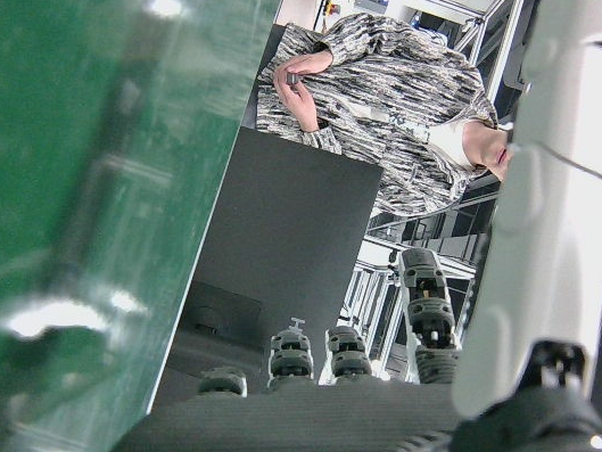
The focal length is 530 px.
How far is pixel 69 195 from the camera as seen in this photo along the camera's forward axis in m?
0.100

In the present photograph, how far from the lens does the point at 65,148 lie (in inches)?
3.60

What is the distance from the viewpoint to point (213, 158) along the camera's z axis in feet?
0.804

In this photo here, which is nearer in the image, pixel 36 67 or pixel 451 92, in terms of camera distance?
pixel 36 67

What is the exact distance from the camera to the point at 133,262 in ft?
0.529

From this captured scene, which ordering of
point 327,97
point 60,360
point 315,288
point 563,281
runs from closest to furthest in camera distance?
1. point 563,281
2. point 60,360
3. point 315,288
4. point 327,97

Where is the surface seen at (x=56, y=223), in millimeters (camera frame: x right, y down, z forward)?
(-44, 0, 97)

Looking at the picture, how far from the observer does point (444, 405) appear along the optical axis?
9.2 centimetres

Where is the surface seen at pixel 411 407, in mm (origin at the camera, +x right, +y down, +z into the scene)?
(19, 32, 91)

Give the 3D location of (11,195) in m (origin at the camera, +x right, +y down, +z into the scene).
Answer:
(-0.043, -0.004, 0.079)

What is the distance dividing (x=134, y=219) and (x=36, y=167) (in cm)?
6.4

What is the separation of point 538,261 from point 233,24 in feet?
0.519

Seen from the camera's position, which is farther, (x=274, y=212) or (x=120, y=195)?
(x=274, y=212)

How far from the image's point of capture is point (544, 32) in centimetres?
8.1

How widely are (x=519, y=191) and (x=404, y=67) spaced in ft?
4.279

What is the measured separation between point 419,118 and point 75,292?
128.9cm

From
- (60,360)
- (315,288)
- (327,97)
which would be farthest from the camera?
(327,97)

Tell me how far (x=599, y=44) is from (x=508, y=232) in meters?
0.030

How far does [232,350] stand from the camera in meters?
0.607

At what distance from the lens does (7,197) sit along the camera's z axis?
0.257ft

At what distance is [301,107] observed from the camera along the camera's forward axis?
4.045 feet

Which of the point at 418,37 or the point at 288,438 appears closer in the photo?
the point at 288,438

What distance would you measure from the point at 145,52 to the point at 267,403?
3.03 inches
